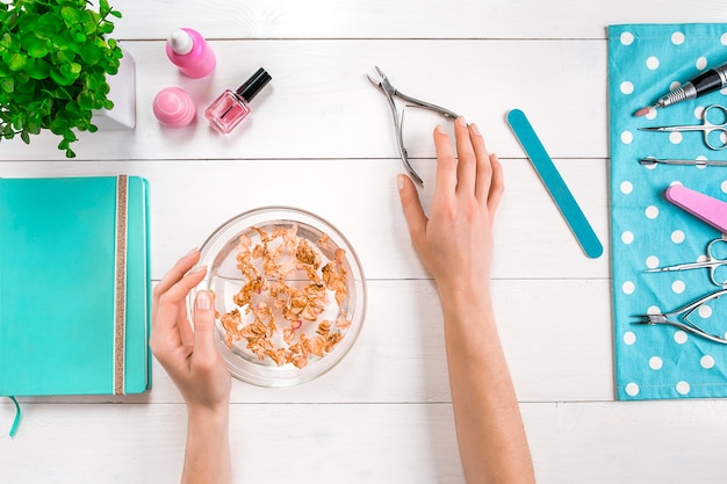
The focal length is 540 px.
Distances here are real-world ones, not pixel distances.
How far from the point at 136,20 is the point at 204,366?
47cm

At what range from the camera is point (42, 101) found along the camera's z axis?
1.85 ft

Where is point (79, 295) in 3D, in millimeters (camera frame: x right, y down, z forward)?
(-368, 69, 701)

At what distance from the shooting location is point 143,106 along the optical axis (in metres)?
0.72

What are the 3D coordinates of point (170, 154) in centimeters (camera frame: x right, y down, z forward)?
(-26, -12, 72)

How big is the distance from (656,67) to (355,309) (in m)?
0.51

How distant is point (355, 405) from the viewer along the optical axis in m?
0.72

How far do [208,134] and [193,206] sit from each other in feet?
0.32

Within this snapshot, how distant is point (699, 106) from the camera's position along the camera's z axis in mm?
721

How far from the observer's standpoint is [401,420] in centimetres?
72

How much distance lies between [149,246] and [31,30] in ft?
0.94

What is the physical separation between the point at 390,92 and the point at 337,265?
9.4 inches

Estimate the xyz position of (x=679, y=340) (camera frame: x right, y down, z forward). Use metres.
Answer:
(0.42, 0.13, 0.72)

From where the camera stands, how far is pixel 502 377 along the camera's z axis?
2.24ft

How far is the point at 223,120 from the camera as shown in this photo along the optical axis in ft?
2.31

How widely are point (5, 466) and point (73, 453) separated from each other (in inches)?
3.7

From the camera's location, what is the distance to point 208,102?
2.37 ft

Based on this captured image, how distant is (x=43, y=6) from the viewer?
542 millimetres
